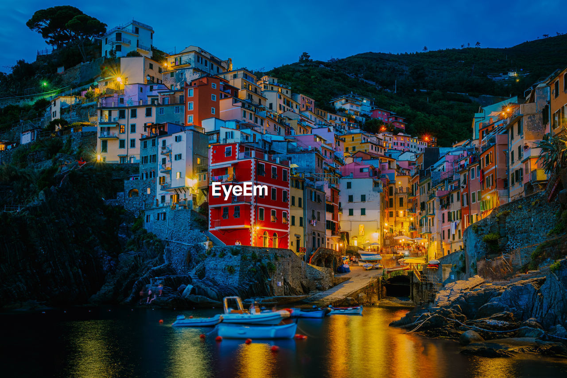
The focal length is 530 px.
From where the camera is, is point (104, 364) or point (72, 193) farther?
point (72, 193)

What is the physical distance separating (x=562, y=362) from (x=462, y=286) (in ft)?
47.0

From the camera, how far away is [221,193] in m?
59.2

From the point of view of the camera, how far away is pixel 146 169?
2844 inches

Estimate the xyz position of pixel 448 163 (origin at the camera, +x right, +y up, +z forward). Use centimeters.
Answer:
(2207, 339, 7044)

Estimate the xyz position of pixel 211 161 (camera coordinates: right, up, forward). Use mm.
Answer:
(-8417, 3179, 61781)

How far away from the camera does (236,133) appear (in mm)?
67750

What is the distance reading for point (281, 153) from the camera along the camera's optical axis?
7275cm

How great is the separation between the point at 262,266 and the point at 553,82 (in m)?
31.6

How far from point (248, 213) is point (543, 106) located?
101 ft

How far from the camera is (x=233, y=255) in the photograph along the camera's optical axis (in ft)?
177

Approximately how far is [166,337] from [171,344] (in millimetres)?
2560

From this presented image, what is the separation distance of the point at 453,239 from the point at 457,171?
28.0 feet

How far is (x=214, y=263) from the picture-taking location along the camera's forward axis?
54906 mm

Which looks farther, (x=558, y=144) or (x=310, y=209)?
(x=310, y=209)

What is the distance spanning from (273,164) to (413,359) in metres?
35.9

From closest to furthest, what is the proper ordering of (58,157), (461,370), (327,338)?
1. (461,370)
2. (327,338)
3. (58,157)

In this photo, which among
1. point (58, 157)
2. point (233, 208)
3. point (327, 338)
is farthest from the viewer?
point (58, 157)

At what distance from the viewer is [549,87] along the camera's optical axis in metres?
42.8

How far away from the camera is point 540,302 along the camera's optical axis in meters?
29.1

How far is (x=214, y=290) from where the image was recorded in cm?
5203

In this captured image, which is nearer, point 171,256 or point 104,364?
point 104,364

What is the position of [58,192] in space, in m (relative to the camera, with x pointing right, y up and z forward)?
(-28.28, -0.44, 65.94)
